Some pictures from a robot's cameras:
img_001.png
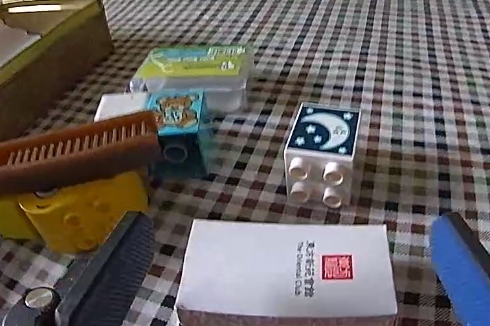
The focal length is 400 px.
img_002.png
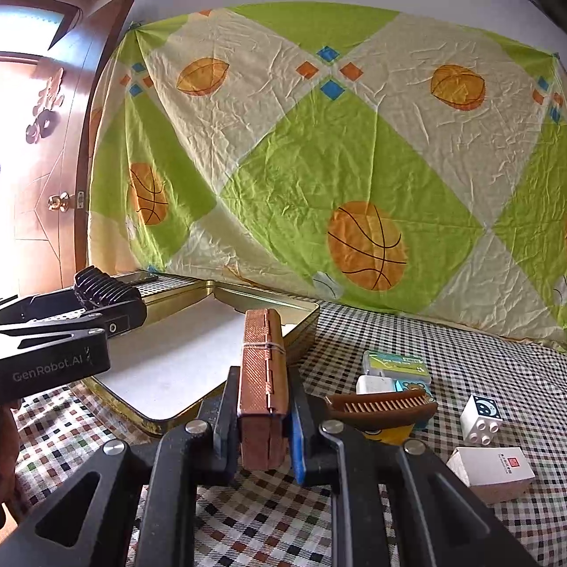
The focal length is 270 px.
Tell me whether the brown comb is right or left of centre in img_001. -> left
